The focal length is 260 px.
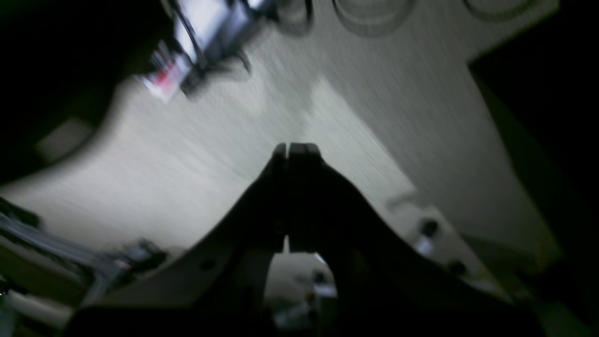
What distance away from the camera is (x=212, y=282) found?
0.052 m

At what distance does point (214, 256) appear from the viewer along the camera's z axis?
0.198 ft

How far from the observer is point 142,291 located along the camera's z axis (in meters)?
0.049

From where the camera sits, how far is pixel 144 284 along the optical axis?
1.99 inches

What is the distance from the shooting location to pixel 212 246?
64 millimetres

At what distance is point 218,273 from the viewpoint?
0.055 metres

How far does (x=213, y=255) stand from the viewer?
6.1cm

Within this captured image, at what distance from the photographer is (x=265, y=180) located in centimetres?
9.2
